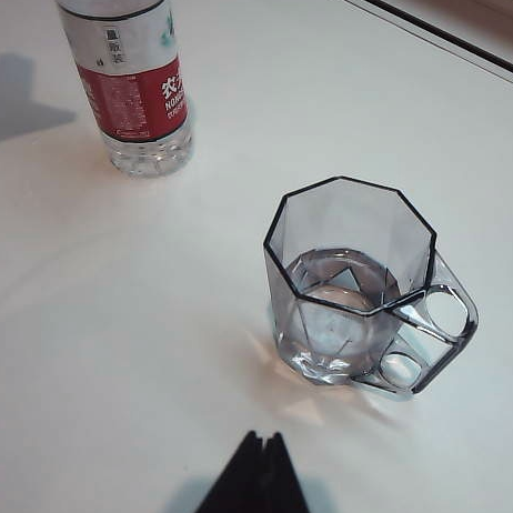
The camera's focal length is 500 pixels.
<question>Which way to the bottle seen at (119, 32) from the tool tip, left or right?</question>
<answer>Left</answer>
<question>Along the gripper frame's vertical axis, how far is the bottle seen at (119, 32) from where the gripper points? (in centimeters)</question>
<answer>4.1 centimeters up</answer>
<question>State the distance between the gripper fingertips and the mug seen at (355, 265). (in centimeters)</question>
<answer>20.9 centimeters</answer>
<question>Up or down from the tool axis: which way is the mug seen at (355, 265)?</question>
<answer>Down</answer>
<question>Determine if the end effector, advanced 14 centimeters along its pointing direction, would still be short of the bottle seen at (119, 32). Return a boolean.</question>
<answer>True</answer>
